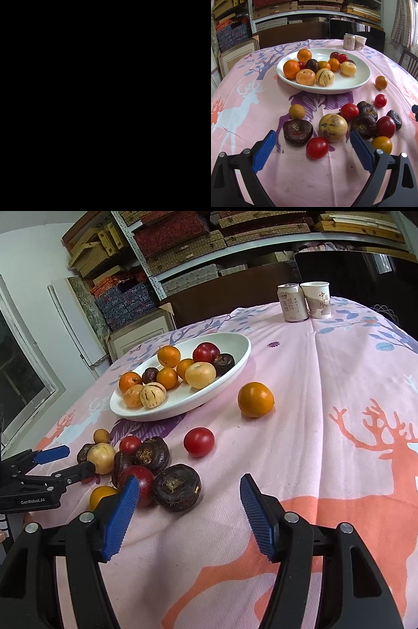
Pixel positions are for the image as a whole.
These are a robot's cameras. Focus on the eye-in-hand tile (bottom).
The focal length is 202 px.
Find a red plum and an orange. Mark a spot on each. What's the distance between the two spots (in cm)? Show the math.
Red plum: pixel (146, 481), depth ≈ 16.7 cm
Orange: pixel (255, 399), depth ≈ 19.4 cm
Gap in the image plane ≈ 12.7 cm
Depth gap = 19.4 − 16.7 = 2.7 cm
Total distance = √(gap in the image plane² + depth gap²) = √(12.7² + 2.7²) = 13.0 cm
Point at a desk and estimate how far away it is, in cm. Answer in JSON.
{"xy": [352, 386], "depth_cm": 16.7}
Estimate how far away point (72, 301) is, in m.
1.18
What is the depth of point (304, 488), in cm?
12.7
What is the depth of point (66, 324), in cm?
119.3
